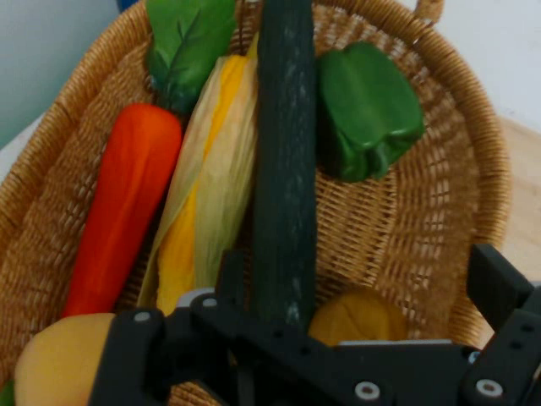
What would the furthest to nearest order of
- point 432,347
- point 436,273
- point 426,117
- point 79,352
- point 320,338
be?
point 426,117, point 436,273, point 320,338, point 79,352, point 432,347

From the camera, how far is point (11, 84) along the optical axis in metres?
0.52

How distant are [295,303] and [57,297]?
0.15m

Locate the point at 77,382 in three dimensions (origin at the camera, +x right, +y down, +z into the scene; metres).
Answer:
(-0.091, 0.085, 0.243)

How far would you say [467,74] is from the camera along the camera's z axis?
0.33 meters

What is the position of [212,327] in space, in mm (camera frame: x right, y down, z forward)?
(-14, 31, 125)

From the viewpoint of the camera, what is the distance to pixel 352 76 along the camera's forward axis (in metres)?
0.32

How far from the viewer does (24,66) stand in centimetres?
52.6

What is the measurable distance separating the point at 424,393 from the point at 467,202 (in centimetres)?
24.7

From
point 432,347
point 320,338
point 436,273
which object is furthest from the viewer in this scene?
point 436,273

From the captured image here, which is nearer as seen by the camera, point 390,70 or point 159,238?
point 159,238

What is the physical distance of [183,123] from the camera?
350 millimetres

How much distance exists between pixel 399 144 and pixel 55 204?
22.0 centimetres

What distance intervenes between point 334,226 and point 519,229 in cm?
14.1

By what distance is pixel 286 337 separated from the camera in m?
0.11

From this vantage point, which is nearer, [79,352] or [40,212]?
[79,352]

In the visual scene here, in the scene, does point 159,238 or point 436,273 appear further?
point 436,273

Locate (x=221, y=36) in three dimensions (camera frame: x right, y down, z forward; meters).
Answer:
(-0.033, -0.110, 0.339)

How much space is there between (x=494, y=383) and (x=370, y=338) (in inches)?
7.56

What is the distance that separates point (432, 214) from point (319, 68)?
12.6cm

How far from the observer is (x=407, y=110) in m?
0.32

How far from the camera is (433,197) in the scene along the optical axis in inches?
14.17

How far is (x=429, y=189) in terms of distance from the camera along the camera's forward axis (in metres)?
0.36
